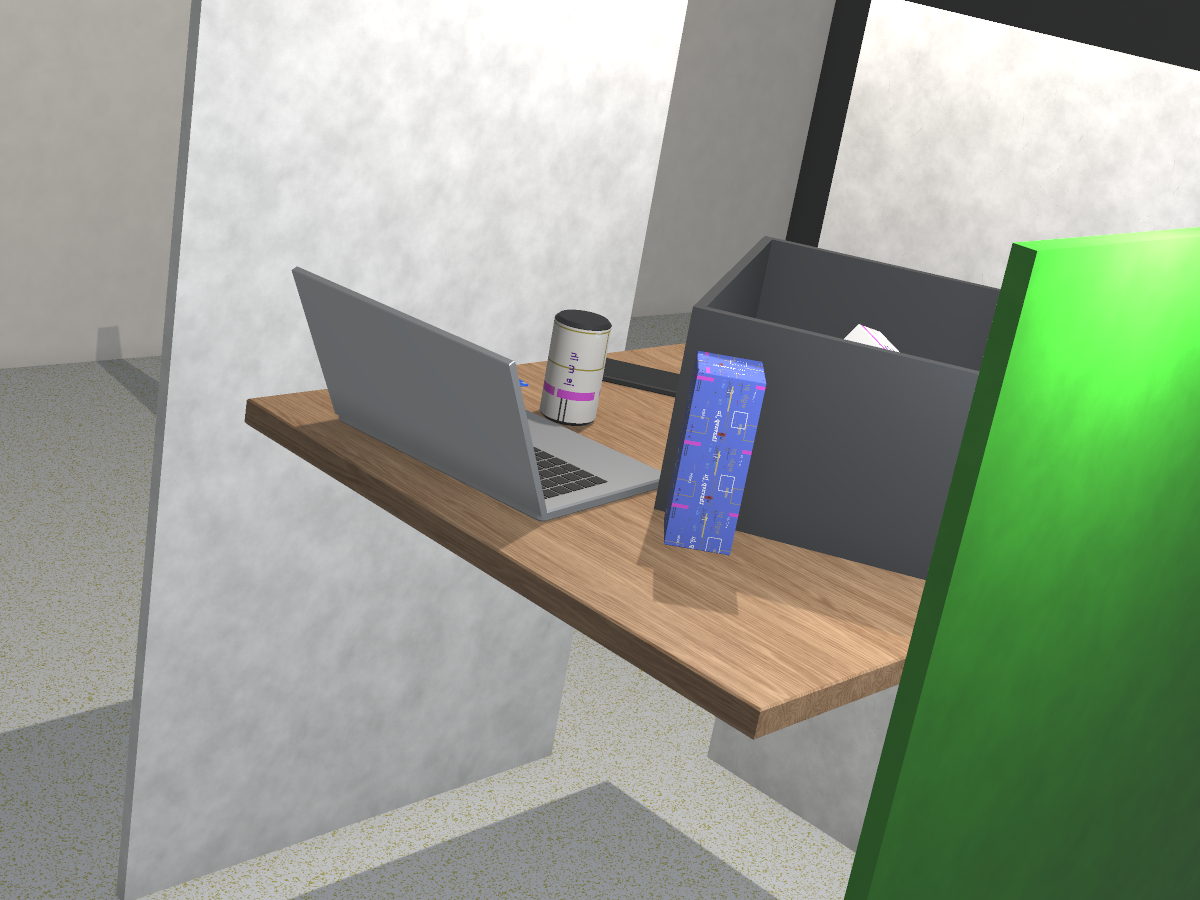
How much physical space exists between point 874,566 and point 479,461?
0.41 meters

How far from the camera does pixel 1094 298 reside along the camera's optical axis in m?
1.24

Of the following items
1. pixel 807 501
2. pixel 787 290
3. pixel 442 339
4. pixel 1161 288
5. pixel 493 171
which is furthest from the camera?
pixel 493 171

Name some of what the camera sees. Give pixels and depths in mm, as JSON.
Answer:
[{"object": "box", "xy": [714, 452], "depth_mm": 1661}, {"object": "can", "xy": [575, 367], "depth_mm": 1949}]

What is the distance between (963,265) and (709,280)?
309.7 cm

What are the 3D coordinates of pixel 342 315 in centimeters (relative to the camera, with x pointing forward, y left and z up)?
(172.7, 25.9, 13.5)

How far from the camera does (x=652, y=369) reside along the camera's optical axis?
2.21 meters

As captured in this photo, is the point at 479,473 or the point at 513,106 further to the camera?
the point at 513,106

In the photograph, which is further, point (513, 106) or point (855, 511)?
point (513, 106)

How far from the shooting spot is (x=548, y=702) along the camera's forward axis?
8.840 feet

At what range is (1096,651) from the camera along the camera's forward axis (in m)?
1.48

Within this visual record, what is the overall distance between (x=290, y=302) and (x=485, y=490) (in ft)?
1.52

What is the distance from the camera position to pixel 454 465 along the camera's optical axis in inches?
68.92

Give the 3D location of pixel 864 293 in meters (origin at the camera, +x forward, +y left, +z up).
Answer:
(2.049, -0.316, 0.187)

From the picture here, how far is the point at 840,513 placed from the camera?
172.7 centimetres

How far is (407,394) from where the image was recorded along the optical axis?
5.679 feet

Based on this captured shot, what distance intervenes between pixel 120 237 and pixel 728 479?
2.72m

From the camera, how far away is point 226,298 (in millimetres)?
1990
